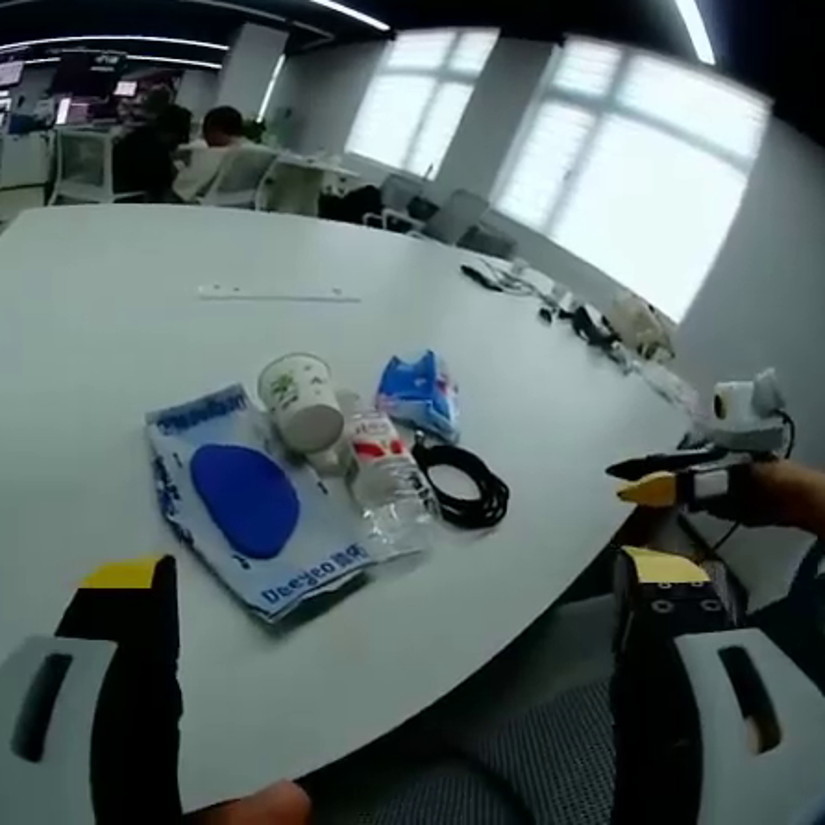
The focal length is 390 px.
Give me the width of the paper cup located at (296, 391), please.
I'd estimate 59 millimeters.

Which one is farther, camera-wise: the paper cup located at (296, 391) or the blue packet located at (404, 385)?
The blue packet lies farther out.

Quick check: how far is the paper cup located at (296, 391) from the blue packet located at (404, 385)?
approx 204 millimeters

